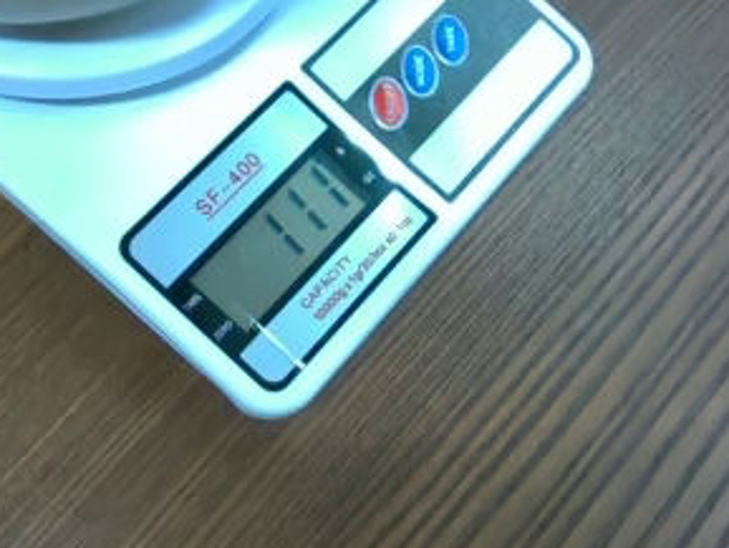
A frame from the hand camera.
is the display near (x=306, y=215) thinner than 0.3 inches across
No.
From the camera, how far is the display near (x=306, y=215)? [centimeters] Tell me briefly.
From the viewpoint of this photo, the display near (x=306, y=215) is 21.5 centimeters away.
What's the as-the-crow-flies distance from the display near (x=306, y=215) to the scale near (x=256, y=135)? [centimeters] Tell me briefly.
Measured in 3D, the distance from the display near (x=306, y=215) to the scale near (x=256, y=135) is 2.6 centimeters.
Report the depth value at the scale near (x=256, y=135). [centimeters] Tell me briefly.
Looking through the camera, the scale near (x=256, y=135) is about 21.8 centimeters away.
